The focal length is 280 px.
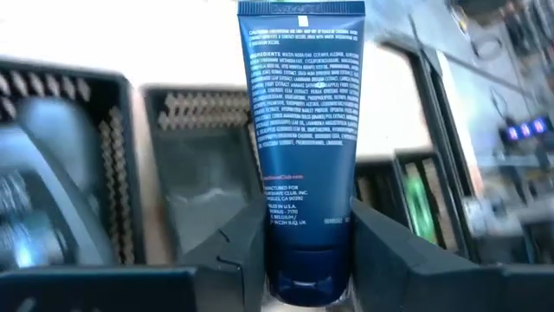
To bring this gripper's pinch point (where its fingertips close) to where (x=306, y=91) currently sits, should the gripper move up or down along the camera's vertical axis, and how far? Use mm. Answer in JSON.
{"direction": "up", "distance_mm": 38}

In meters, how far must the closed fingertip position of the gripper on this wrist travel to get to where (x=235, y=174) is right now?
0.205

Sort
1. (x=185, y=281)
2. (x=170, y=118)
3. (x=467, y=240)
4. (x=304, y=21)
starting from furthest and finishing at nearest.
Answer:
(x=467, y=240) → (x=170, y=118) → (x=304, y=21) → (x=185, y=281)

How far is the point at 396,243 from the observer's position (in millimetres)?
68

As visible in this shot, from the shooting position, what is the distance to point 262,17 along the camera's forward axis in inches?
3.04

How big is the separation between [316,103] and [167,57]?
27.6cm

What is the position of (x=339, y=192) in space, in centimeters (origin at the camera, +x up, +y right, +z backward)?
(-1.0, 1.7, -8.1)

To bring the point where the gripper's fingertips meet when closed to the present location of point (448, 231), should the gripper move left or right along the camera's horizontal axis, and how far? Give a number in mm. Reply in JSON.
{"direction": "right", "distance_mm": 295}

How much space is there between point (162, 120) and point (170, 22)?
0.132 meters

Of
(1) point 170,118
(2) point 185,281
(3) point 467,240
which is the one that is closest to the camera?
(2) point 185,281

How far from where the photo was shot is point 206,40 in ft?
1.127

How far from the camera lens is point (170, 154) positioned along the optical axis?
0.272 m

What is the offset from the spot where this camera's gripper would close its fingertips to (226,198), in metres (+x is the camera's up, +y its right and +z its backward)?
(-0.023, -0.066, -0.184)

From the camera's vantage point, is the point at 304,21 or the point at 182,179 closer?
the point at 304,21

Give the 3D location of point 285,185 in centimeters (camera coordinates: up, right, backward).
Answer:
(-0.8, 0.2, -8.0)

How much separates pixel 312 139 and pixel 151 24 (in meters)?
0.296

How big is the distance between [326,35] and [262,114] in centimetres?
2.8

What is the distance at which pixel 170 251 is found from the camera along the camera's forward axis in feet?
0.789

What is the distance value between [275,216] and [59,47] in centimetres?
26.3

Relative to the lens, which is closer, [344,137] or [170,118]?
[344,137]

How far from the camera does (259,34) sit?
0.077 m

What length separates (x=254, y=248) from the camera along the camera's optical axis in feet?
0.234

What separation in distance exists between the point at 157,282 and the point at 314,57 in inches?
2.58

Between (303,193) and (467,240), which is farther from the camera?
(467,240)

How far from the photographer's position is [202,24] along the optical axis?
0.344 meters

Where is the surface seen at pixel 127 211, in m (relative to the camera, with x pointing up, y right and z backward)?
(-0.039, -0.112, -0.205)

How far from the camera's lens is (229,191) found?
0.974 feet
